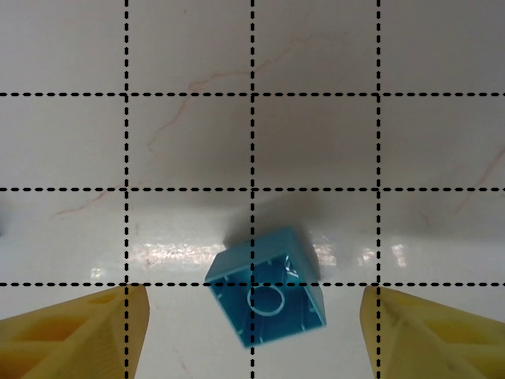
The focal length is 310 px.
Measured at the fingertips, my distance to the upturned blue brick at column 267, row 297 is 17 mm.
